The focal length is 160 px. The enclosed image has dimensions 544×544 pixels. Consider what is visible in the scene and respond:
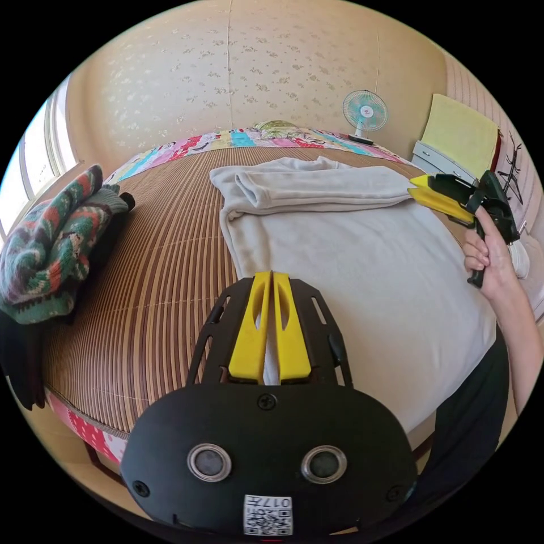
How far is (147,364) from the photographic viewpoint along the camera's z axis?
0.12m

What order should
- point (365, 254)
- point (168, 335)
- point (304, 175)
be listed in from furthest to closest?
point (304, 175) > point (365, 254) > point (168, 335)

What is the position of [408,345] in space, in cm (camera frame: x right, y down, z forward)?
(15.8, 8.1, 13.7)

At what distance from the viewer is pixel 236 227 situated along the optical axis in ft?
0.78

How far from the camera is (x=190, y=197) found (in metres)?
0.31

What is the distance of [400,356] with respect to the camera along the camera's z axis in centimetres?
13.2

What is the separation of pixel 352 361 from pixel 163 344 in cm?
19.6

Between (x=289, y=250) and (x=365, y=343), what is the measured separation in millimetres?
148

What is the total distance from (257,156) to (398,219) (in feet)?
1.73

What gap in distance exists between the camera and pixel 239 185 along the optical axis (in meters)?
0.26

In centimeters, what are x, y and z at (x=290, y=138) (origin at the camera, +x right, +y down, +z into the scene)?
(11.4, -89.6, 80.2)

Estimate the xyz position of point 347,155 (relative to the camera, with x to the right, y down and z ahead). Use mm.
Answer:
(359, -591, 596)

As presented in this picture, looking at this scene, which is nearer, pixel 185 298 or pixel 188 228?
pixel 185 298

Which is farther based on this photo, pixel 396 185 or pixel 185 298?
pixel 396 185

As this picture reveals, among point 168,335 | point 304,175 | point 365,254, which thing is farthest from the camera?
point 304,175

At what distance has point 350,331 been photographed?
152 mm

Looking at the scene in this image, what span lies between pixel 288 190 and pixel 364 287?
0.669ft

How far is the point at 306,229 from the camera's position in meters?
0.24

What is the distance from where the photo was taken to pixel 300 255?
0.21 metres

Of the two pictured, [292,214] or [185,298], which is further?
[292,214]

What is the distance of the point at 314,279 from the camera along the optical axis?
18.9 cm

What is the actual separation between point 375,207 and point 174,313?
0.41 metres

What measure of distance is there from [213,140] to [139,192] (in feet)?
2.43
